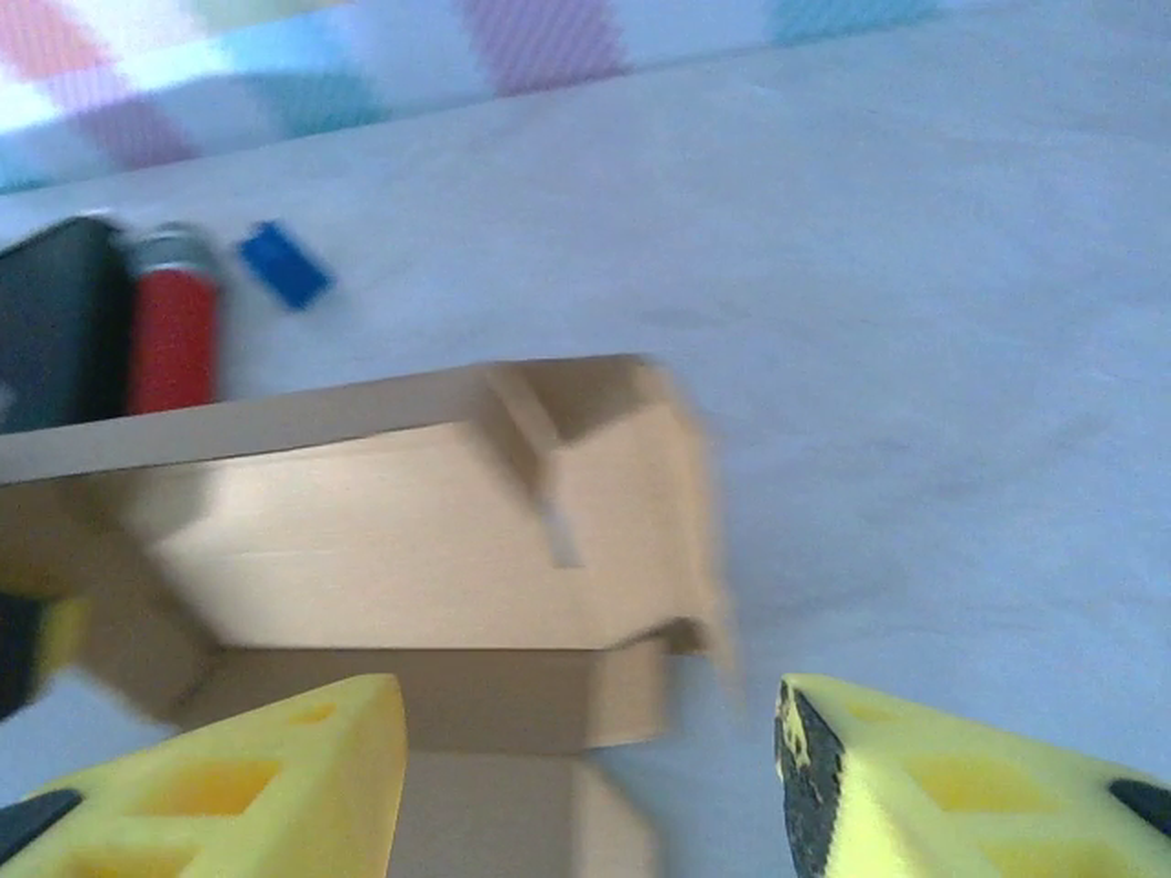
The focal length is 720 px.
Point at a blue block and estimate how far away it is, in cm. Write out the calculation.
Pixel: (284, 266)
Edge pixels: (265, 284), (301, 248)
Size in the image = √((301 - 265)² + (284 - 248)²) = 51 px
True size ≈ 3.0 cm
Depth = focal length × true size / size in the image = 720 × 3.0 / 51 = 42.4 cm
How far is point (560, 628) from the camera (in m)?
0.29
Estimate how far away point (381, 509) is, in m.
0.25
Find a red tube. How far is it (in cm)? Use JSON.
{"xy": [174, 339], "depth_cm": 40.8}
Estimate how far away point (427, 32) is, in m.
0.44
